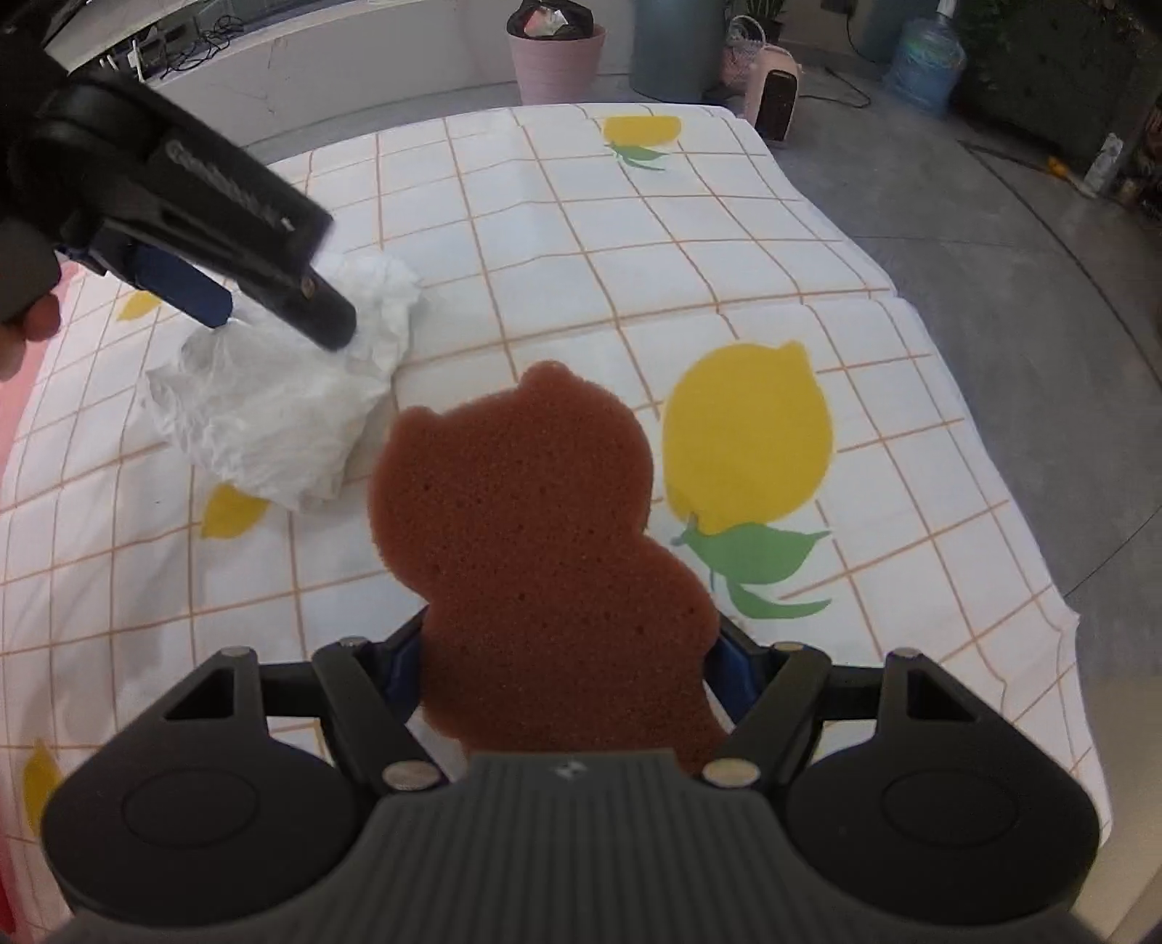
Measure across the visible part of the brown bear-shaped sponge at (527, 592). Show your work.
Physical span ≈ 5.3 cm
Endpoints: (422, 624), (667, 551)
Span in the image = √((667 − 422)² + (624 − 551)²) = 256 px
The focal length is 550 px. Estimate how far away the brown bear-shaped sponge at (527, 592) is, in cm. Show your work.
Depth = focal length × physical span / span in the image = 550 × 5.3 / 256 = 11.4 cm
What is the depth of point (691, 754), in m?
0.098
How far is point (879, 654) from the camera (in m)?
0.165
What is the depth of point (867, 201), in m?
0.964
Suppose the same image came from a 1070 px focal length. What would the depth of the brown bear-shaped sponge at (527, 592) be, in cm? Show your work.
Depth = focal length × physical span / span in the image = 1070 × 5.3 / 256 = 22.2 cm
